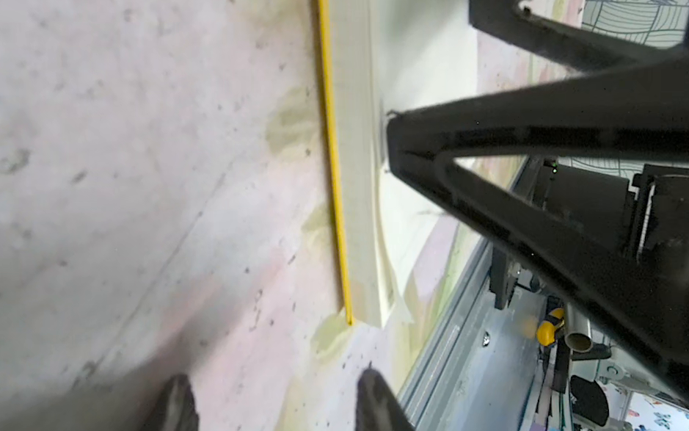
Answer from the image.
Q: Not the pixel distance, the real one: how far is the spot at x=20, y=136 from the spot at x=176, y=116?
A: ~2.6 centimeters
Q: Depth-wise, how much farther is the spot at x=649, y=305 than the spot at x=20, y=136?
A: ~5.3 centimeters
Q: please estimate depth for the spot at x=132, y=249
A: ~7.8 centimeters
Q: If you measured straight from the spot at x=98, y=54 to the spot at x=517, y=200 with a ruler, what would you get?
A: ~9.2 centimeters
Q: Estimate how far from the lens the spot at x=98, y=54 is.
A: ~6.2 centimeters
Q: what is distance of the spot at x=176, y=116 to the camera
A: ~7.8 centimeters
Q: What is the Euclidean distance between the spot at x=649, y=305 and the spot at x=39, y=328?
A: ~10.9 centimeters
